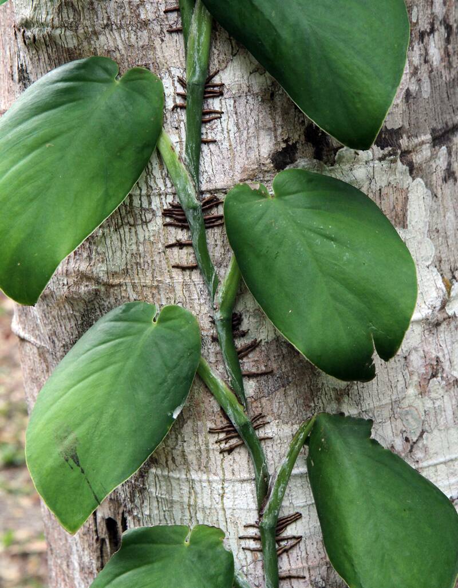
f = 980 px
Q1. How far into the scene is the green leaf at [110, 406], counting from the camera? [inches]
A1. 19.7 inches.

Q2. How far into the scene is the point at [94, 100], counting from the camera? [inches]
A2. 20.1 inches.

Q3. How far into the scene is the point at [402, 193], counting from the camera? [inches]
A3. 21.6 inches.

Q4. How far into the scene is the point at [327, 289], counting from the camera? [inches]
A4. 19.1 inches.

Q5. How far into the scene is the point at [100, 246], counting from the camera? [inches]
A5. 21.5 inches.

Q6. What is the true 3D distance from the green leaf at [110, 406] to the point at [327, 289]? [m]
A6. 0.125 metres.

